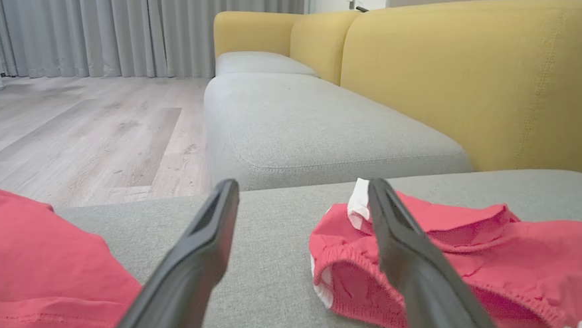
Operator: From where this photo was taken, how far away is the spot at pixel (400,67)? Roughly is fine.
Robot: 109 centimetres
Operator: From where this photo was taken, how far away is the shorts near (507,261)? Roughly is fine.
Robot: 26 centimetres
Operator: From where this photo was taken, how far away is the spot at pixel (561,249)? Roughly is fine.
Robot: 26 centimetres
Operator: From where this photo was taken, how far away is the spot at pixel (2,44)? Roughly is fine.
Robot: 297 centimetres
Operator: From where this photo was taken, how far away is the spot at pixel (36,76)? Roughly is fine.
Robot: 312 centimetres
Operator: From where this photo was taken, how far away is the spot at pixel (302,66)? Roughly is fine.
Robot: 202 centimetres
